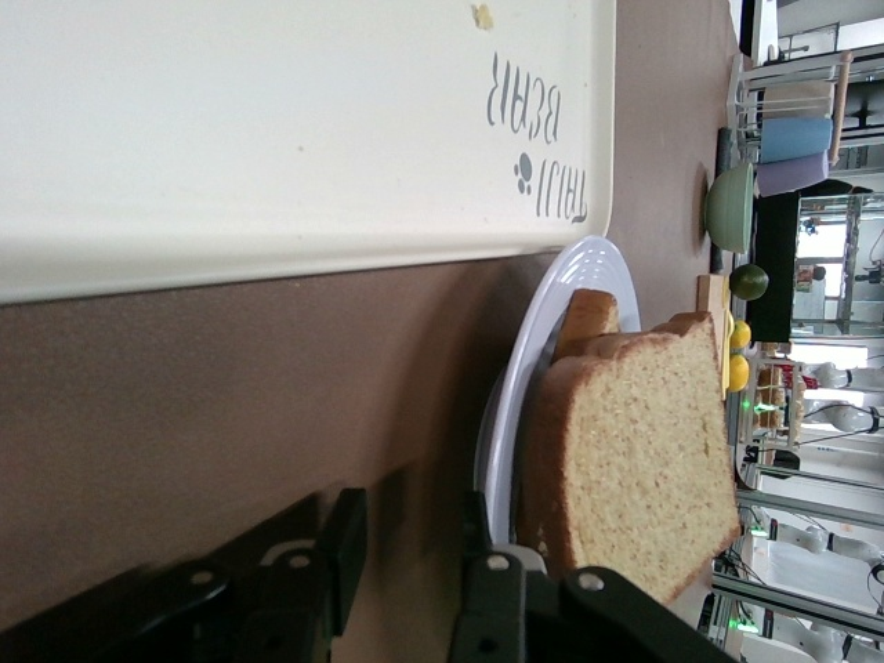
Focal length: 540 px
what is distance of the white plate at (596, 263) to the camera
10.0 in
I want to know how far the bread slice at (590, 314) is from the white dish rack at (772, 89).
40.6 in
